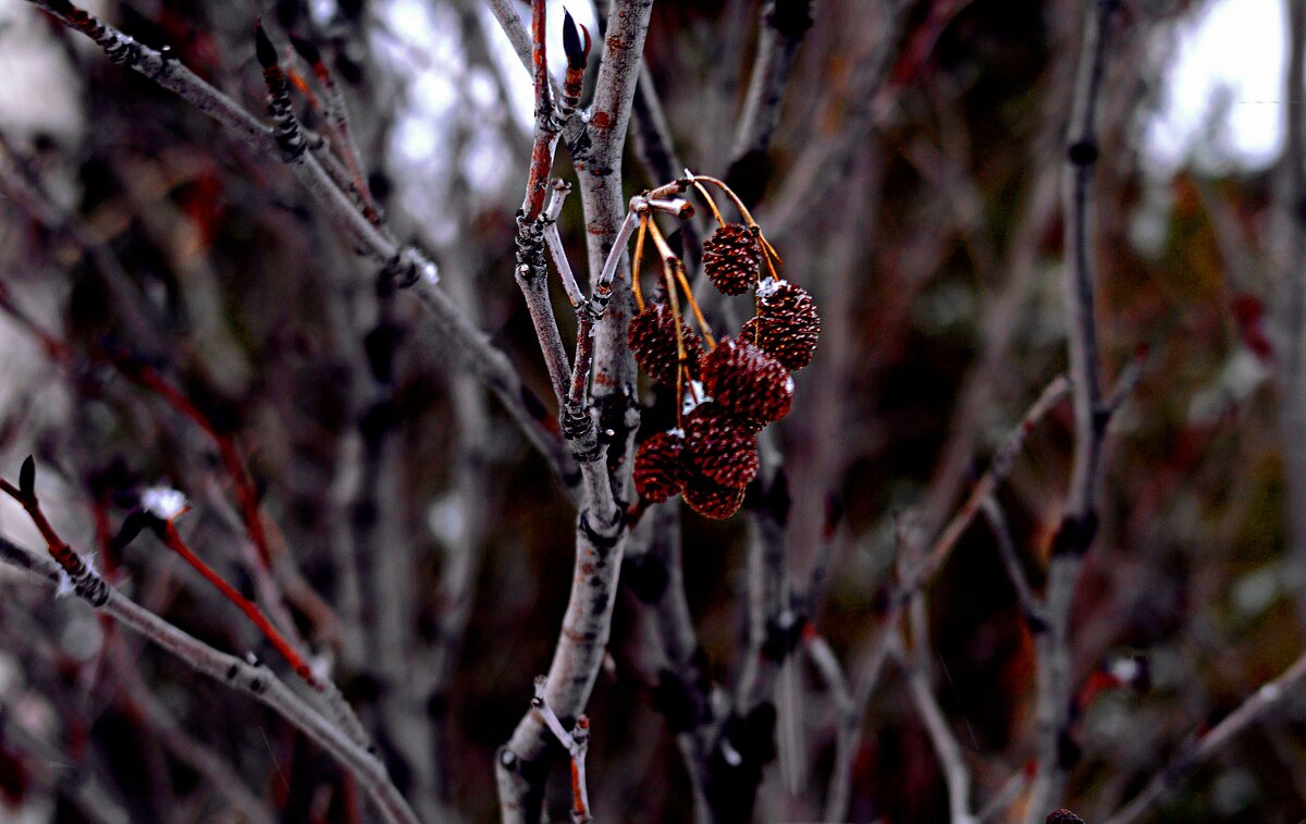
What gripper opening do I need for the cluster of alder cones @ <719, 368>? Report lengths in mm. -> 24 mm, roughly.
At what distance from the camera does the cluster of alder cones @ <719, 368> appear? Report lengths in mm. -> 162 mm from the camera.
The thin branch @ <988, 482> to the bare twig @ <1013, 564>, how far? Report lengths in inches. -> Estimated: 0.7 in.
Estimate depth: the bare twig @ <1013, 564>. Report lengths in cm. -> Depth: 23.4 cm.
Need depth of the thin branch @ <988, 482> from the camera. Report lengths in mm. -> Its depth is about 235 mm.
